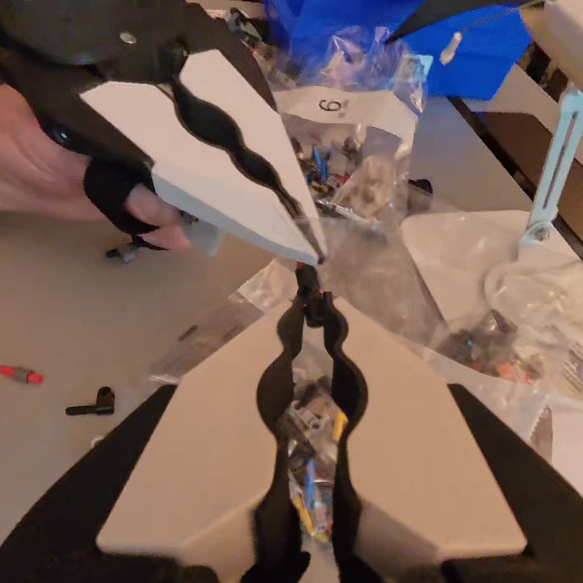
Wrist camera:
The camera's distance to the point at <482, 272> is greater than its distance to the point at <511, 407> by 13.7 centimeters.
The vector from the point at <449, 10> to the point at <482, 272> has a length of 22.0 centimeters.
In this photo, of the point at <118, 21> and the point at <425, 528>, the one closer to the camera is the point at <425, 528>.
Depth comparison of the point at <190, 524> and the point at <568, 89>: the farther is the point at <568, 89>.
Between the point at <568, 89> and the point at <425, 528>, the distance is 32.6 centimeters.
From the viewpoint of this photo, the point at <449, 10> is 39.1 centimeters away.
The real-world distance between the point at <118, 21> and the point at <511, 407> is approximately 25.7 centimeters.
